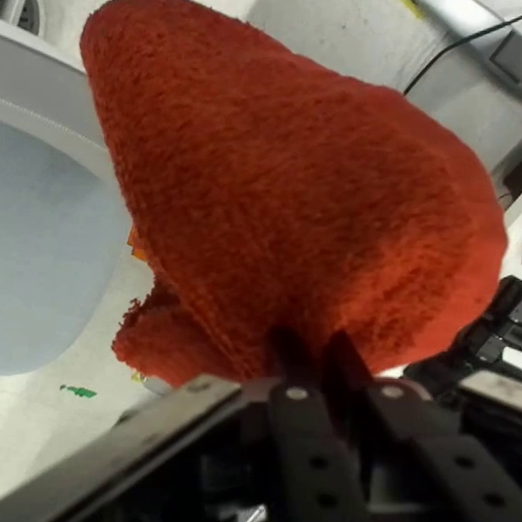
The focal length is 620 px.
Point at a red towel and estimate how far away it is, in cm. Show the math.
Location: (317, 217)
Edge pixels: (123, 194), (482, 166)
Size in pixels = √((482 − 123)² + (194 − 166)²) = 360 px
True size ≈ 10.5 cm
Distance = focal length × true size ÷ size in pixels = 620 × 10.5 ÷ 360 = 18.1 cm
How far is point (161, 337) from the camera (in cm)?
18.6
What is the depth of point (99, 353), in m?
1.525
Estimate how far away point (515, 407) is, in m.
0.121
